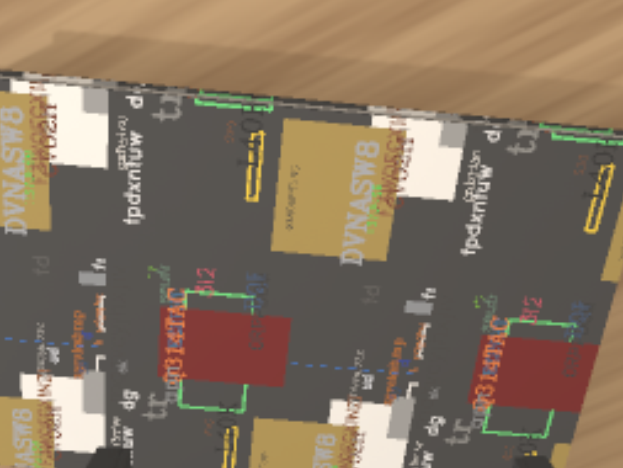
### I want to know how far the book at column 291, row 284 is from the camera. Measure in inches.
9.6 inches

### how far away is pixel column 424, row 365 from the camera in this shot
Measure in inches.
10.0 inches

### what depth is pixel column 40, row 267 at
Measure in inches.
9.4 inches

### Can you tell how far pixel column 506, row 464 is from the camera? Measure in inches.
10.7 inches

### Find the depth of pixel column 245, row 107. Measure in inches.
8.7 inches

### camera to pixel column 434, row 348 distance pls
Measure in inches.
9.9 inches

